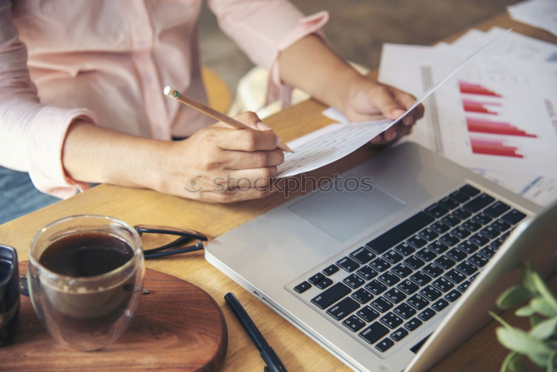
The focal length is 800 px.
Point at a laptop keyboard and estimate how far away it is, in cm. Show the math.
Location: (411, 268)
Opposite edges: (328, 318), (512, 208)
Apparent size = sqrt((512 - 328)^2 + (318 - 208)^2) = 214 px
Actual size: about 22.0 cm
Distance = focal length * actual size / apparent size = 800 * 22.0 / 214 = 82.2 cm
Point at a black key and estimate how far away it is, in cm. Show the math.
Location: (400, 232)
Opposite edges: (371, 249), (430, 216)
Apparent size = sqrt((430 - 371)^2 + (249 - 216)^2) = 68 px
Actual size: about 7.3 cm
Distance = focal length * actual size / apparent size = 800 * 7.3 / 68 = 85.9 cm
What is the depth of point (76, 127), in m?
0.923
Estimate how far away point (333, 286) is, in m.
0.796
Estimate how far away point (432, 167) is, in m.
0.991
